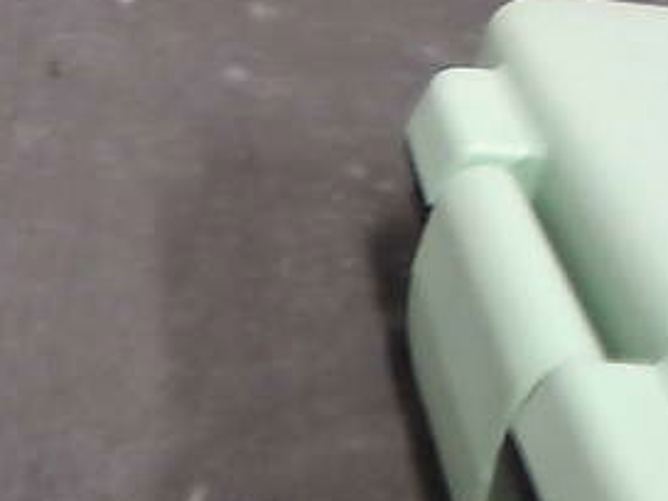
pixel <47, 79> range from camera	17 in.
farthest of pixel <40, 47> and pixel <158, 362>	Pixel <40, 47>.
pixel <160, 440> depth value	11 in.
depth of pixel <8, 101>	16 in.
depth at pixel <374, 38>	20 in.
